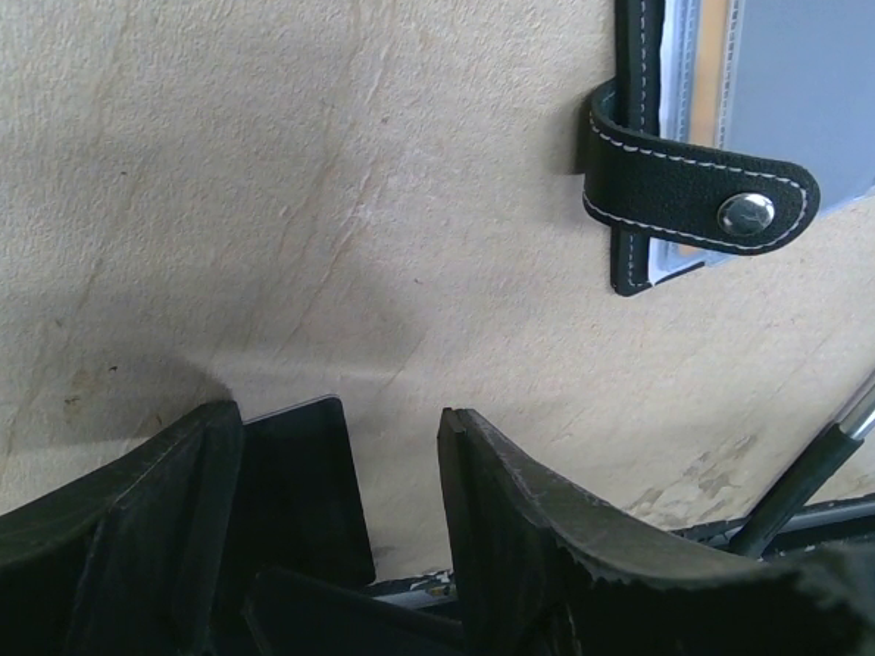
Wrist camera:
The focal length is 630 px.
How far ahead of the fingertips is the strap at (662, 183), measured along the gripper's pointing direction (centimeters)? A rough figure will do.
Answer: 2cm
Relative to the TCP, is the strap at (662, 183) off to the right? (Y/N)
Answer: Y
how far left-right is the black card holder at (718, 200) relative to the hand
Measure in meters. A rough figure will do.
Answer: 0.08m to the right
